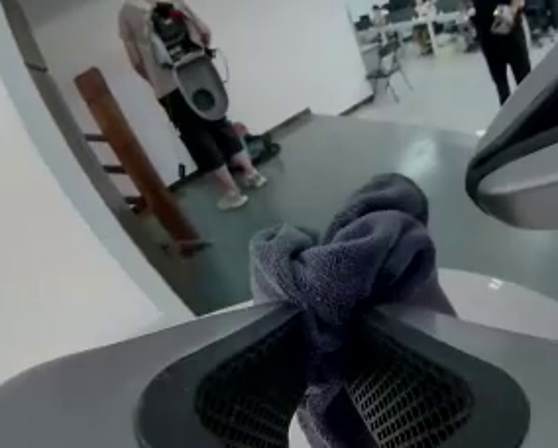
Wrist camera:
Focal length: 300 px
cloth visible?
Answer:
Yes.
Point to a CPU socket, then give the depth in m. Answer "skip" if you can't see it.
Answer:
skip
